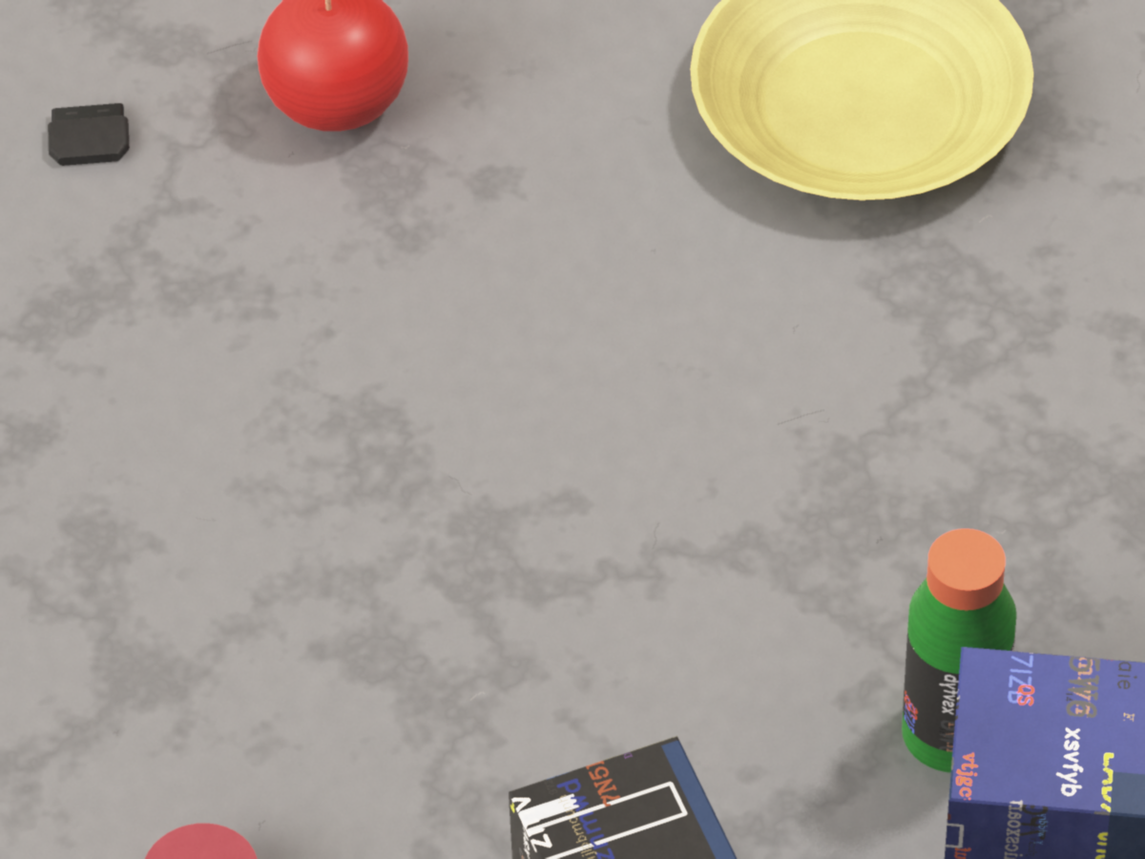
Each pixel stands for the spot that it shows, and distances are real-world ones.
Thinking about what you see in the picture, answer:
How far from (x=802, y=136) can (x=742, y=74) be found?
0.141ft

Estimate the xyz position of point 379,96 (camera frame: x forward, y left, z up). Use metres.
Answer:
(2.084, 0.086, 0.149)

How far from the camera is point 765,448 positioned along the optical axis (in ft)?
6.55

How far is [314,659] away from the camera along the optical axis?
1931mm

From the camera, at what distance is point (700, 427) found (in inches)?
78.90

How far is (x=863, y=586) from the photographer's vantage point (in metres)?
1.95

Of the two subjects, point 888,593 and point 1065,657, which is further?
point 888,593

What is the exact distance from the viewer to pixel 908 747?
74.63 inches

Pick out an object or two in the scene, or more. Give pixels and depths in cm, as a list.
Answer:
- plug (88, 134): 210.8 cm

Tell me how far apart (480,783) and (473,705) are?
3.9cm

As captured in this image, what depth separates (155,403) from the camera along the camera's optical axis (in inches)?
79.48

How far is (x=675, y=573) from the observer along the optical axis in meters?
1.96

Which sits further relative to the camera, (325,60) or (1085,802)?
(325,60)

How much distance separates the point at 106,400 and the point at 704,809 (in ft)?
1.86

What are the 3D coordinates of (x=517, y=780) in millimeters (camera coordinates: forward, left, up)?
(1892, 22, -142)

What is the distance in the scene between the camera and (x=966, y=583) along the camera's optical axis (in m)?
1.80

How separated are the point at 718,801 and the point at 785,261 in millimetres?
289
